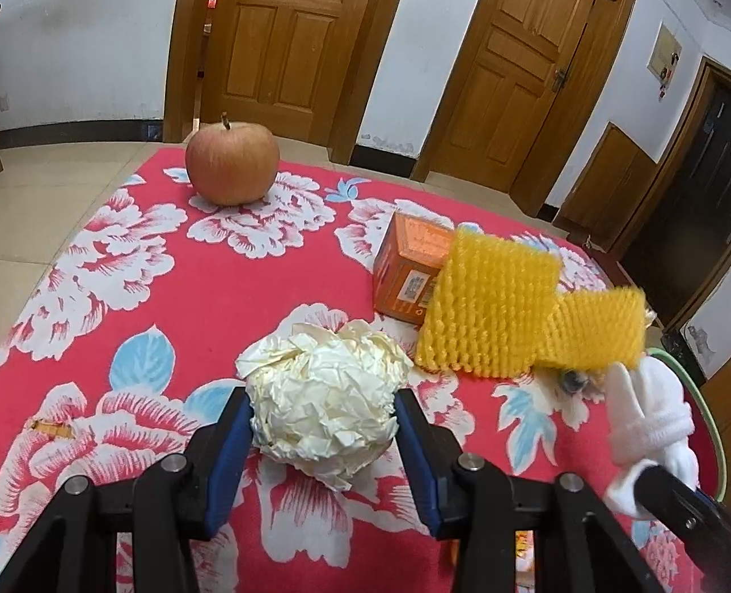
> From where this photo was taken, how far away is the point at 50,182 (meters)?
1.000
> Work out how far the apple at 233,163 is from the camera's viewpoint. Use meters.
0.208
> For this image, determine the depth of the bench at 230,295. Use meters.
0.183
> I want to know how far the orange box at 409,272 is from the camera. Use meters.
0.187
> Distance of the point at 333,129 from the lens (meters)?
1.743
> In terms of distance to the camera, which is greater: the point at 342,217 or the point at 507,87?
point at 507,87
